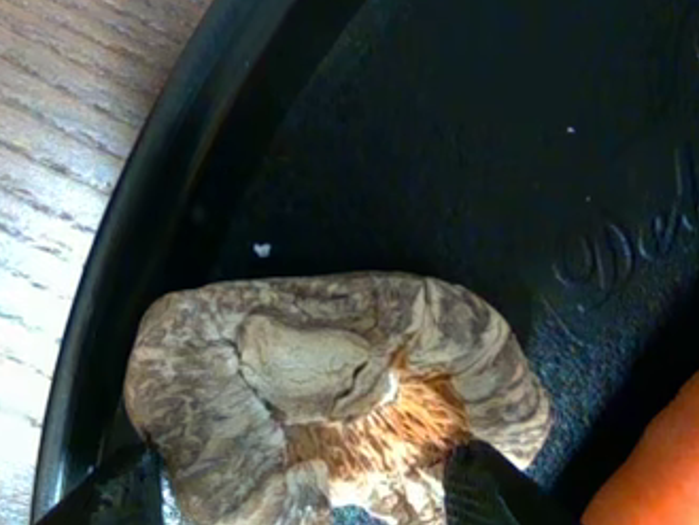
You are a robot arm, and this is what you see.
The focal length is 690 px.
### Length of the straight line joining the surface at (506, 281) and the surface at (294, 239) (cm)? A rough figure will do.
4 centimeters

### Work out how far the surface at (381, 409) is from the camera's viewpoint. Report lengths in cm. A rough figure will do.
10 centimeters

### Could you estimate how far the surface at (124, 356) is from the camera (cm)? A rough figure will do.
10 centimeters

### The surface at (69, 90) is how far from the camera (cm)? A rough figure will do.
10 centimeters

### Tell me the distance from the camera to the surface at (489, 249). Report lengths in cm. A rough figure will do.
12 centimeters

